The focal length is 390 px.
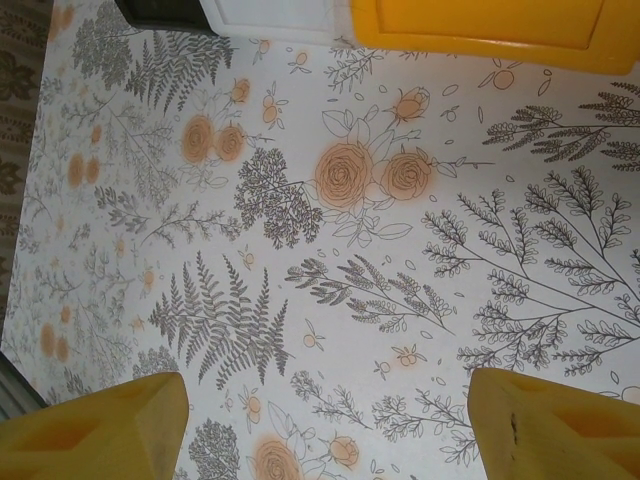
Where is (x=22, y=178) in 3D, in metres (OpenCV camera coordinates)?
(-0.456, -0.093, 0.585)

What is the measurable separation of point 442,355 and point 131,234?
302 millimetres

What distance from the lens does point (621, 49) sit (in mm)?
134

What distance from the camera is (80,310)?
1.366ft

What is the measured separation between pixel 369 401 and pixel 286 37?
21.5cm

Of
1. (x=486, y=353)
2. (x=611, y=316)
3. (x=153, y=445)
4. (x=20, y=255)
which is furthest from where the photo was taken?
(x=20, y=255)

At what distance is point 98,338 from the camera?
391 mm

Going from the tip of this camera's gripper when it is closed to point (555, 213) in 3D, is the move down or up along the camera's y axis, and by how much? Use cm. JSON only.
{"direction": "up", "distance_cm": 4.7}

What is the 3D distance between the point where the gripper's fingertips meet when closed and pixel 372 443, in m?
0.147

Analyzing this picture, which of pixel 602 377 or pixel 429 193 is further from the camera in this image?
pixel 429 193

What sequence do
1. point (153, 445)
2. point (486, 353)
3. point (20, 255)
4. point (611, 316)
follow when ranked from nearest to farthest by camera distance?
point (153, 445) < point (611, 316) < point (486, 353) < point (20, 255)

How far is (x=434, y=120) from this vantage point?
0.676ft

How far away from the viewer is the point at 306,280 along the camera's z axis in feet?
0.812

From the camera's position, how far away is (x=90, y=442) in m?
0.062

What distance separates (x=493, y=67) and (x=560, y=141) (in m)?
0.050

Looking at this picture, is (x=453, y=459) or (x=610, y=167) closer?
(x=610, y=167)

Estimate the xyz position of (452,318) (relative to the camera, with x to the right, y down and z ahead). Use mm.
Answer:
(65, 39, 195)

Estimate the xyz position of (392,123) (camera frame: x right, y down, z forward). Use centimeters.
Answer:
(3.9, -6.5, 22.0)

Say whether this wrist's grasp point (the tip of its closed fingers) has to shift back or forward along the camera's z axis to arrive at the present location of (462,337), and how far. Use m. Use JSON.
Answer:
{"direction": "forward", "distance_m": 0.098}

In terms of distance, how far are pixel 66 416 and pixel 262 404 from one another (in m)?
0.207

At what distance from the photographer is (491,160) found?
18.8 centimetres

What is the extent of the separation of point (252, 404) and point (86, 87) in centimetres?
40.0

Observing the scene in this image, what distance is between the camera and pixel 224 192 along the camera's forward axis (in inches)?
11.64

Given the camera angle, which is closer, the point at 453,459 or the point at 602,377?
the point at 602,377

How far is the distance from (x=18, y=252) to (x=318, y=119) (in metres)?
0.505

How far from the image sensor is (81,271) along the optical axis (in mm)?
420

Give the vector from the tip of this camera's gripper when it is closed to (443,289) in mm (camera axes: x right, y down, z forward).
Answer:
(60, -10, 105)
